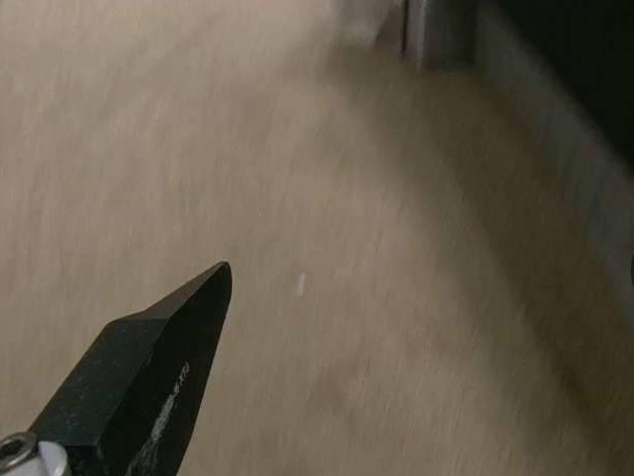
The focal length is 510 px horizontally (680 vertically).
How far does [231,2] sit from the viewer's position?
0.923m

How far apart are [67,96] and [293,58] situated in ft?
1.048

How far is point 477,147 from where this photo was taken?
2.191 ft

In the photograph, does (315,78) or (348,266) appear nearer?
(348,266)

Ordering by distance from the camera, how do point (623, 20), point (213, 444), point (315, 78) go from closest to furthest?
point (623, 20)
point (213, 444)
point (315, 78)

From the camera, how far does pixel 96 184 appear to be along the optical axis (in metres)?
0.653

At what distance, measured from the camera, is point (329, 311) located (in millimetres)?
521

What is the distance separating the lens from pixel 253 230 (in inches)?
23.38

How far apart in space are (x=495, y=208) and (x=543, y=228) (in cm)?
6.1

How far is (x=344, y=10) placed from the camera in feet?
2.633

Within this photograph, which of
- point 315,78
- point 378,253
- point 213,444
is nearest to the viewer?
point 213,444

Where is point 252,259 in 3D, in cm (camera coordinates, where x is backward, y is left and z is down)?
(-56.8, 6.9, 1.9)

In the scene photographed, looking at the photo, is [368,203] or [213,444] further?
[368,203]

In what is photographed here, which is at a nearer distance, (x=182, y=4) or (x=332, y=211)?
(x=332, y=211)

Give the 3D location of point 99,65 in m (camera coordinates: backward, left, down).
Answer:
(-0.815, 0.321, -0.192)

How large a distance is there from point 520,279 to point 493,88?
0.283m

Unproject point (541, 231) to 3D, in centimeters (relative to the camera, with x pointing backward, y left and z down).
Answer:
(-57.6, -26.9, -0.6)

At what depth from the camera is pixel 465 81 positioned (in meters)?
0.755

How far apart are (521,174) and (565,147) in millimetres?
66

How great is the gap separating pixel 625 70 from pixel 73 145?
25.43 inches

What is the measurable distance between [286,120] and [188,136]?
12.9 cm

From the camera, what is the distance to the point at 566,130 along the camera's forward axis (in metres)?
0.581

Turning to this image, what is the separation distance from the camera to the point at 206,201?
626 mm
